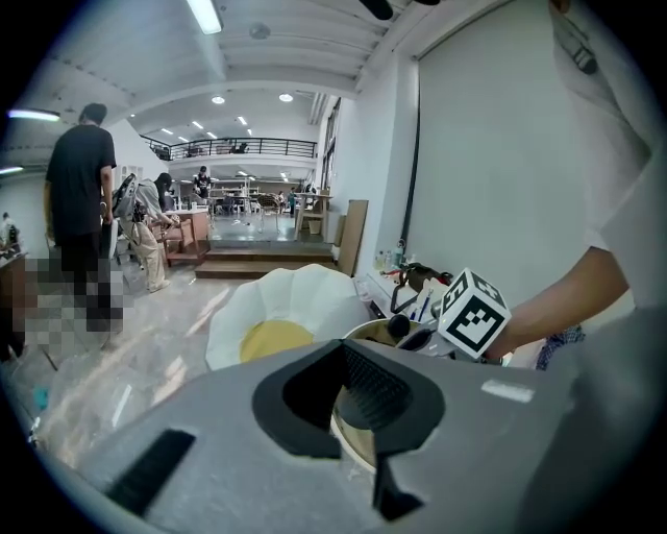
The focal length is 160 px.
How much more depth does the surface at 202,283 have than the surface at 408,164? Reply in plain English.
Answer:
Around 0.27 m deeper.
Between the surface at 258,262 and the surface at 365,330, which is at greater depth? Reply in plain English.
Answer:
It's the surface at 258,262.
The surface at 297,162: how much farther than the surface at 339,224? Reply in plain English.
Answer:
By about 1.78 m.
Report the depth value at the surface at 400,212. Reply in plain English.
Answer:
Roughly 1.33 m from the viewpoint.
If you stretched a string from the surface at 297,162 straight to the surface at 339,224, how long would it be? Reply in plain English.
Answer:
About 3.27 m.
